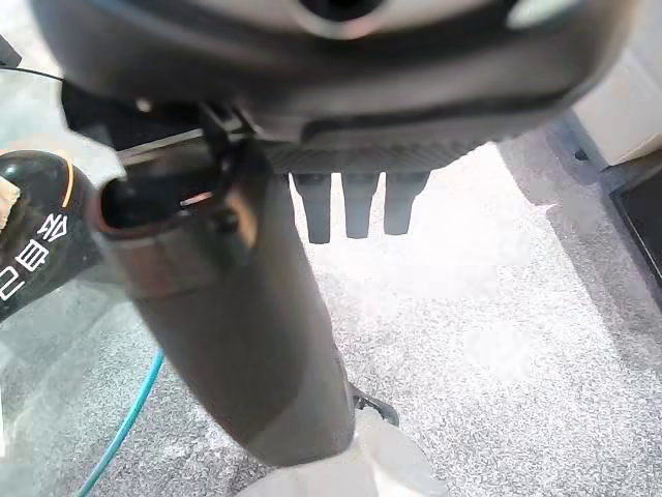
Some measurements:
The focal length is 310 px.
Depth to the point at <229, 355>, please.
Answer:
Looks like 6.5 centimetres.
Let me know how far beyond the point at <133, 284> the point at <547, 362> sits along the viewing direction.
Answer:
About 47.2 centimetres.
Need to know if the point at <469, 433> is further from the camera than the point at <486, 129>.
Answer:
Yes.
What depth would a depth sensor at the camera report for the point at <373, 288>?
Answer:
The depth is 58.9 centimetres.
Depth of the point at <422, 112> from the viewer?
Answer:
It's 5.1 centimetres away.
